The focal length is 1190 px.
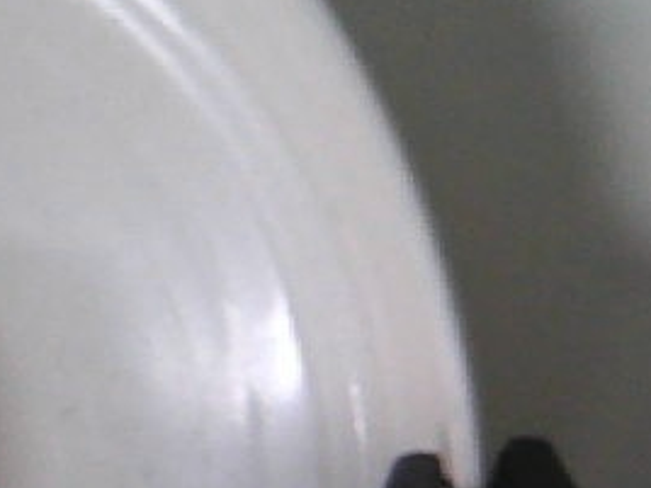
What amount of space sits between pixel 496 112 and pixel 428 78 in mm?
11

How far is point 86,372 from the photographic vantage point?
6.60 inches

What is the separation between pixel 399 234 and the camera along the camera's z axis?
14.7cm

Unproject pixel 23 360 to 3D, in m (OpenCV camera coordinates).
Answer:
(-0.041, 0.016, 0.171)

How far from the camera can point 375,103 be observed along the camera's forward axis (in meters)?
0.157

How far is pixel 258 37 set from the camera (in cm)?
15.4

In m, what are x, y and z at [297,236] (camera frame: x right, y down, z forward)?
(-0.003, -0.001, 0.153)

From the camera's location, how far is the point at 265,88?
0.504 feet

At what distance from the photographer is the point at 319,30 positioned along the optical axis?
5.99 inches

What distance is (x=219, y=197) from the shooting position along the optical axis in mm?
157

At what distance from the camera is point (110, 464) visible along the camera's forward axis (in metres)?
0.167

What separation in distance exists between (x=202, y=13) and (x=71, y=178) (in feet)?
0.096

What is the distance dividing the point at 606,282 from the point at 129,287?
63mm

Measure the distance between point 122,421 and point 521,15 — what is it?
0.077m

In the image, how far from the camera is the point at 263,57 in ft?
0.504

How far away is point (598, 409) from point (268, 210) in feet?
0.162

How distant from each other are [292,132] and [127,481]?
53 millimetres

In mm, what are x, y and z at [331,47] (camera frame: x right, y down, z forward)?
(1, -25, 152)
